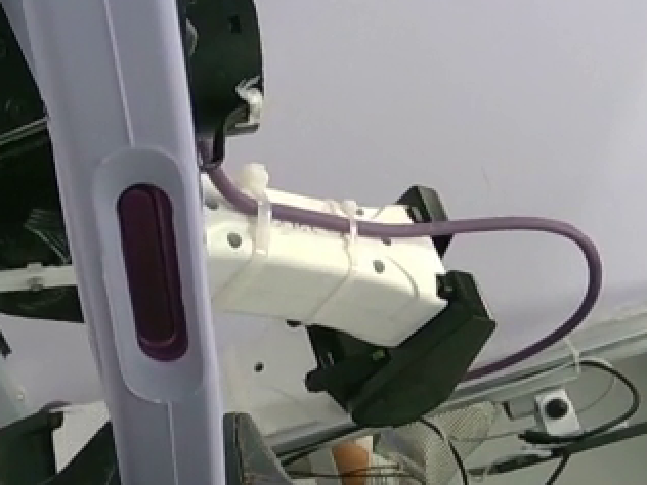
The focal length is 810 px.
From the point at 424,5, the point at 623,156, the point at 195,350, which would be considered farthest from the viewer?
the point at 623,156

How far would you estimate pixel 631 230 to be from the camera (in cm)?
92.3

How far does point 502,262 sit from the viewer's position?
3.000 feet

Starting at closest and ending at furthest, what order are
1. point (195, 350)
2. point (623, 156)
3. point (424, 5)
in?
point (195, 350), point (424, 5), point (623, 156)

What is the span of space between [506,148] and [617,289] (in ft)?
0.739

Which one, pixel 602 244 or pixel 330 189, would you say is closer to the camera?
pixel 330 189

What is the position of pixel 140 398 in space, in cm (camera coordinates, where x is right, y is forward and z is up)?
(-2.0, 8.4, -1.7)

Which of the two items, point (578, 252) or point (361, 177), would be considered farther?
point (578, 252)

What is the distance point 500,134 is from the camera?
85.4cm

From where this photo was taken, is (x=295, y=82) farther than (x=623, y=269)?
No

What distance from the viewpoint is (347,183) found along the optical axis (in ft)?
2.781

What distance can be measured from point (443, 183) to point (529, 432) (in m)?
0.267

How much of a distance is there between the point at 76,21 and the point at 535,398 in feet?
3.050

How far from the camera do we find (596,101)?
85.6 cm

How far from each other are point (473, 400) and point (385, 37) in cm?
41.4

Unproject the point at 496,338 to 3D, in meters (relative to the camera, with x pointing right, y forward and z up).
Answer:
(0.197, 0.956, -0.113)

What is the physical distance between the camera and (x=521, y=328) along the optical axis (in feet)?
3.137

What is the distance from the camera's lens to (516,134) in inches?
33.75

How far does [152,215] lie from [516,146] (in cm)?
81.9

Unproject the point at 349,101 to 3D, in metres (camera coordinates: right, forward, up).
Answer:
(0.022, 0.812, 0.135)

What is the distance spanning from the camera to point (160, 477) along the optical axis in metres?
0.088

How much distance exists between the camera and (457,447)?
2.970 ft

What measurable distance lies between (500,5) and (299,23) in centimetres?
18.8
